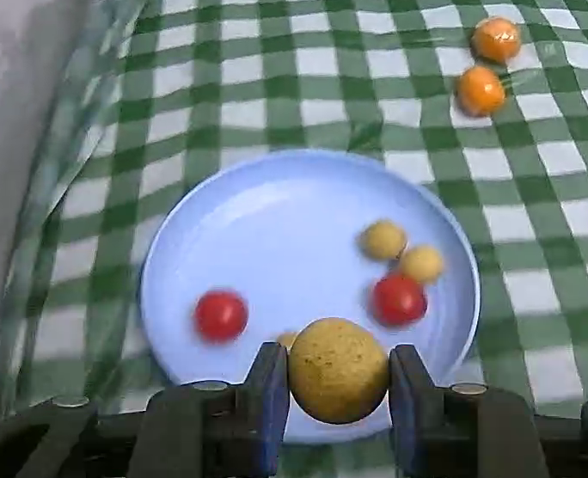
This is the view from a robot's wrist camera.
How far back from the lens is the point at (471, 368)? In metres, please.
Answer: 0.358 metres.
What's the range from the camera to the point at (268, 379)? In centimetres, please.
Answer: Maybe 12.0 centimetres.
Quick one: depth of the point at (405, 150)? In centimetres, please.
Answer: Close to 46.3 centimetres.
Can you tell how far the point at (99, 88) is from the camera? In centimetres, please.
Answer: Depth: 48.0 centimetres.
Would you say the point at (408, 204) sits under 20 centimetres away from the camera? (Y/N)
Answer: N
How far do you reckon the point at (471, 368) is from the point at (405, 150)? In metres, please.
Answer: Roughly 0.177 metres.
